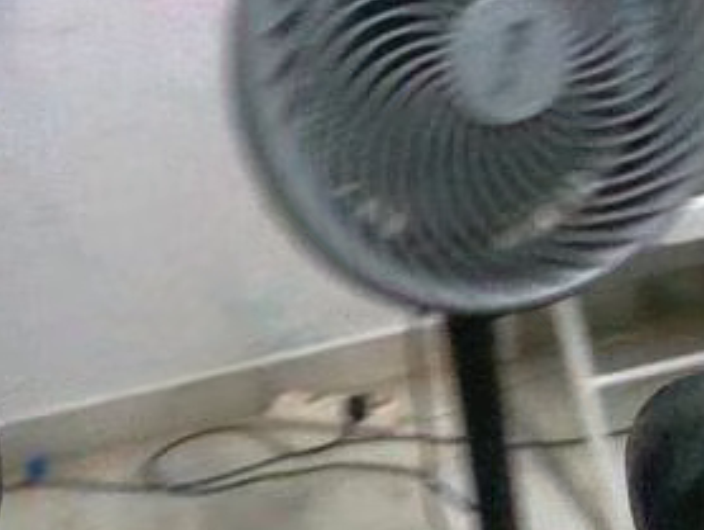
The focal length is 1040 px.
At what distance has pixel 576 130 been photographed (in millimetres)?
540

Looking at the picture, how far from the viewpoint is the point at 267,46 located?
0.491 m

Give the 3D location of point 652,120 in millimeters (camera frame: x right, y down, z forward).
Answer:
(150, -71, 547)

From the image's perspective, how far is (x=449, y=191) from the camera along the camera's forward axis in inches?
20.96

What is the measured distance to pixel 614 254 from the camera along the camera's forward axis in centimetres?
54.9

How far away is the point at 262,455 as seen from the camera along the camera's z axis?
132.6 cm

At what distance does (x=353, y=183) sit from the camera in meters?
0.519

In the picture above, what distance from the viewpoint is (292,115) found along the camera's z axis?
500mm

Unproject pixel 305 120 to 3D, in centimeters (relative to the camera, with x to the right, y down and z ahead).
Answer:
(-2.3, -6.8, 50.4)

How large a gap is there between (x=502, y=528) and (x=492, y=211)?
12.54 inches

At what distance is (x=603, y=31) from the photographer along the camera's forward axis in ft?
1.741

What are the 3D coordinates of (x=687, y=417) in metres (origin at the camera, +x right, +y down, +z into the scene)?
(0.029, 0.014, 0.093)

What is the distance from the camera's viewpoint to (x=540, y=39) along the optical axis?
515mm
